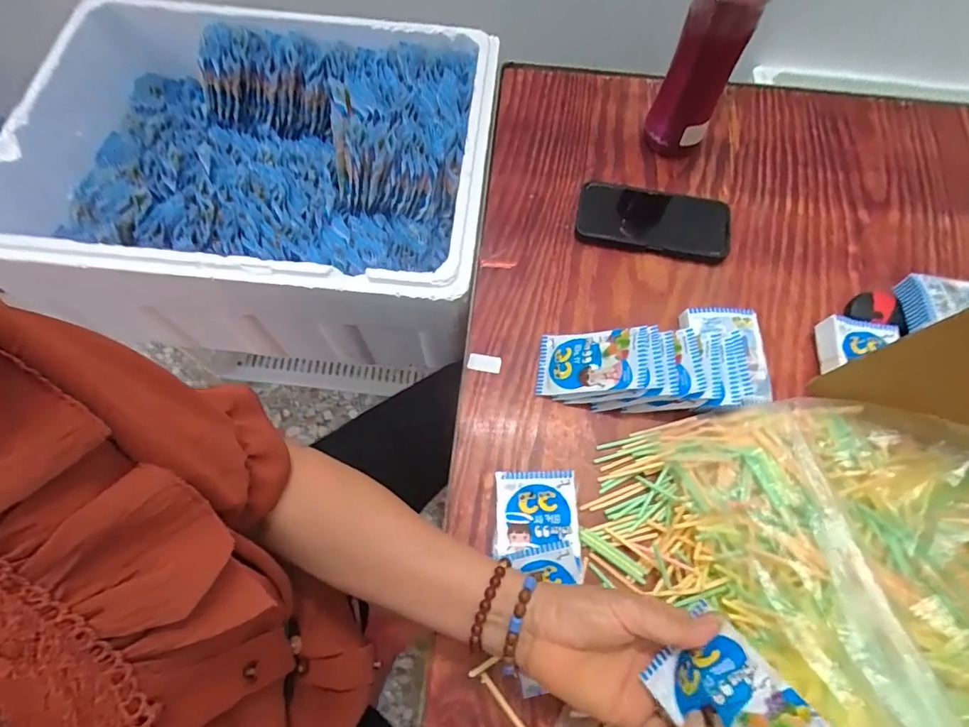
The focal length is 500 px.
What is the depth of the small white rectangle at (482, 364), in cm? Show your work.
Edge pixels: (467, 360), (501, 366)
Physical size: about 3.5 cm
Size in the image = sqrt((501 - 467)^2 + (366 - 360)^2) = 35 px
Depth = focal length * physical size / size in the image = 500 * 3.5 / 35 = 50.0 cm
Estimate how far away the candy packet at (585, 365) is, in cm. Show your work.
Edge pixels: (537, 371), (647, 361)
Physical size: about 10.6 cm
Size in the image = sqrt((647 - 537)^2 + (371 - 361)^2) = 110 px
Depth = focal length * physical size / size in the image = 500 * 10.6 / 110 = 48.2 cm
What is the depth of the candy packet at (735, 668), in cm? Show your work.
Edge pixels: (640, 674), (828, 726)
Physical size: about 10.7 cm
Size in the image = sqrt((828 - 640)^2 + (726 - 674)^2) = 195 px
Depth = focal length * physical size / size in the image = 500 * 10.7 / 195 = 27.4 cm
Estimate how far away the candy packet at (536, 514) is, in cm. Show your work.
Edge pixels: (496, 514), (577, 514)
Physical size: about 7.2 cm
Size in the image = 577 - 496 = 81 px
Depth = focal length * physical size / size in the image = 500 * 7.2 / 81 = 44.4 cm
